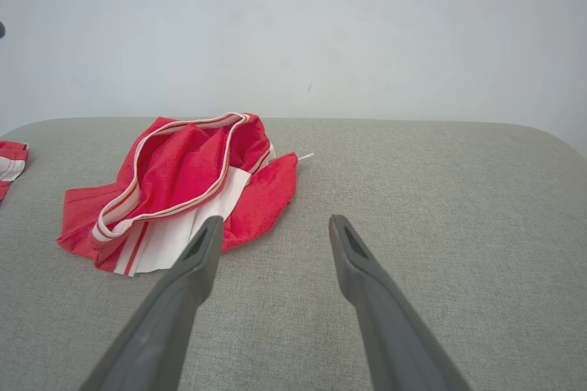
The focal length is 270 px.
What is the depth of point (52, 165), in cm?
36.8
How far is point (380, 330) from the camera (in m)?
0.066
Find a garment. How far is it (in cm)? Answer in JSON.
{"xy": [201, 171], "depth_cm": 23.7}
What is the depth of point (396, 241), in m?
0.248
